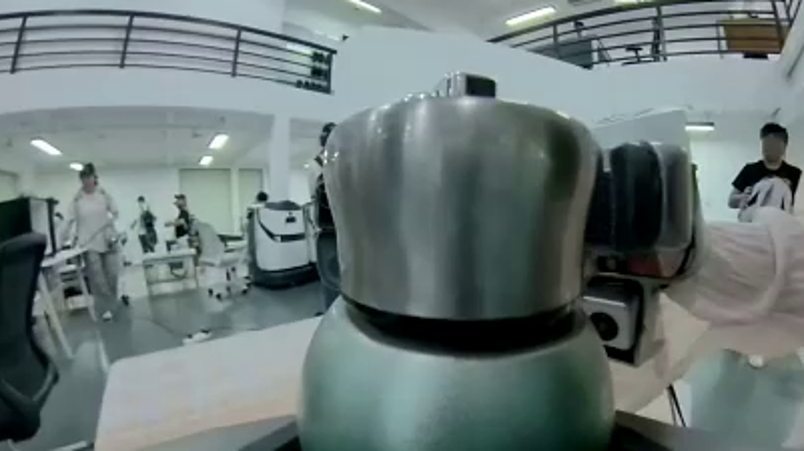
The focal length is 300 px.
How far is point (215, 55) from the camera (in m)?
2.991
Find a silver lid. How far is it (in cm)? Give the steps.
Location: (458, 197)
Edge pixels: (453, 320), (463, 97)
Apparent size = sqrt((463 - 453)^2 + (320 - 97)^2) = 223 px
Physical size: about 8.2 cm
Distance = focal length * physical size / apparent size = 300 * 8.2 / 223 = 11.0 cm
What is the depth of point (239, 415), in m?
0.310
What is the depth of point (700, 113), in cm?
310.4
